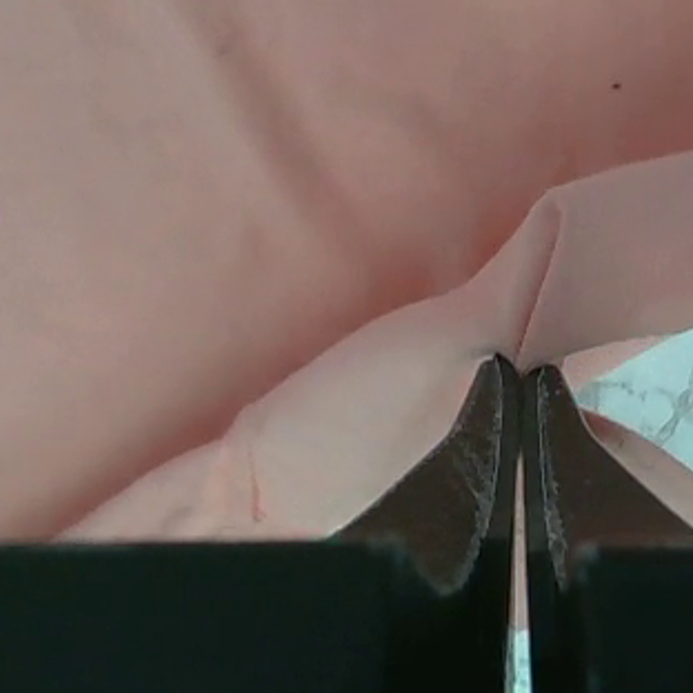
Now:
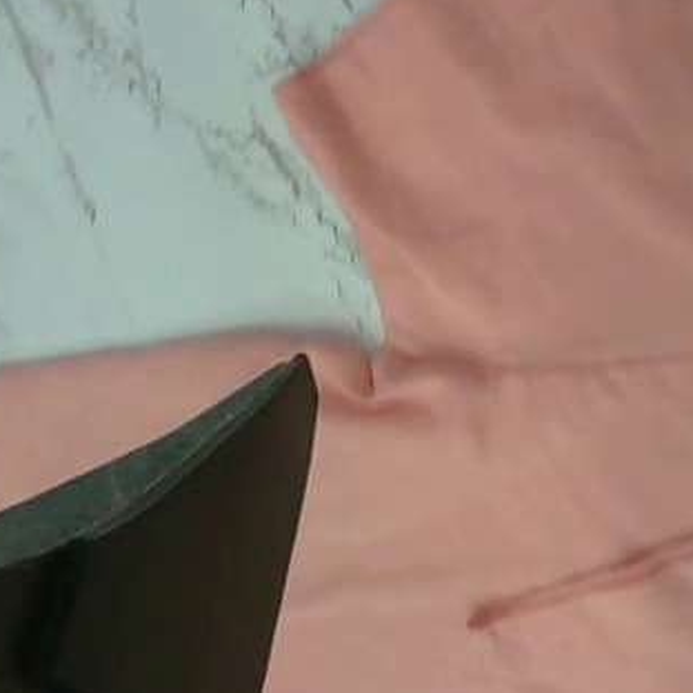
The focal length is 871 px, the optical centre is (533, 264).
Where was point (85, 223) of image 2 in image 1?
out of view
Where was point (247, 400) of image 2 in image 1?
on the gripper
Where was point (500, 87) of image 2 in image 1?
out of view
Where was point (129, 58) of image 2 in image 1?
out of view
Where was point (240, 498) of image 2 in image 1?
on the gripper
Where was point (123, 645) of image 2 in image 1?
on the gripper
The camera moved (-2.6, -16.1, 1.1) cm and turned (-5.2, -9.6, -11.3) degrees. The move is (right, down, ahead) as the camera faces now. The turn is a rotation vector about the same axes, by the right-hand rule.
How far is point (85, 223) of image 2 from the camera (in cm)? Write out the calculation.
In image 1: out of view, so can't triangulate
Estimated depth ≈ 30.1 cm
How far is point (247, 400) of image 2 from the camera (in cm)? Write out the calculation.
In image 1: it moves with the camera, so can't triangulate
Estimated depth ≈ 12.4 cm
